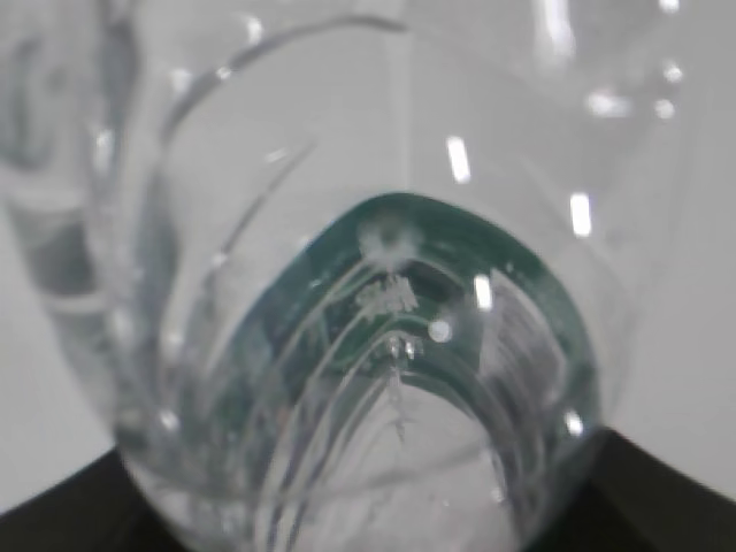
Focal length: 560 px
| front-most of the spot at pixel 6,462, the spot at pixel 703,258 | The spot at pixel 703,258. |
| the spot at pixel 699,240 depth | 9.6 in. |
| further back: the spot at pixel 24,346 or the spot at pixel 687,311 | The spot at pixel 24,346. |
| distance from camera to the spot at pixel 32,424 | 13.1 in. |
